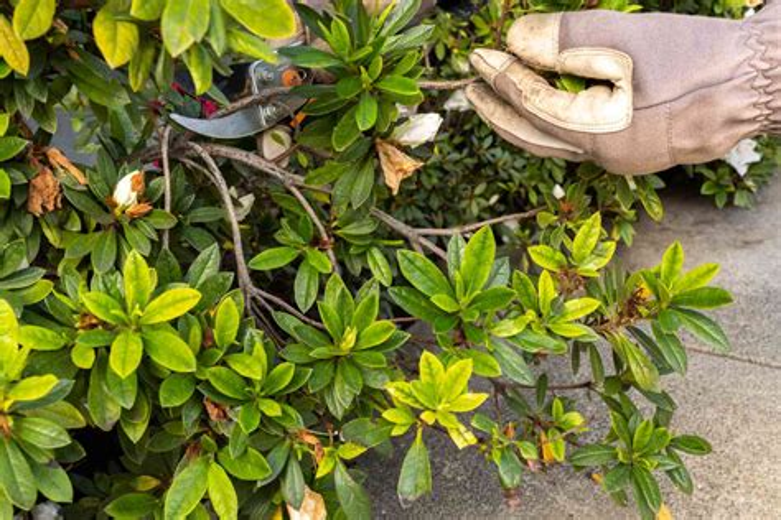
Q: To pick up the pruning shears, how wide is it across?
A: 4.5cm
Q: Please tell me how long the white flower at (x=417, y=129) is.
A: 3.4cm
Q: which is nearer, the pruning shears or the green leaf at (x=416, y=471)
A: The green leaf
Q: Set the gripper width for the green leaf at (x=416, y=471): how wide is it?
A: 1.8cm
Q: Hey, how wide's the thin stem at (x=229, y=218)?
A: 0.5cm
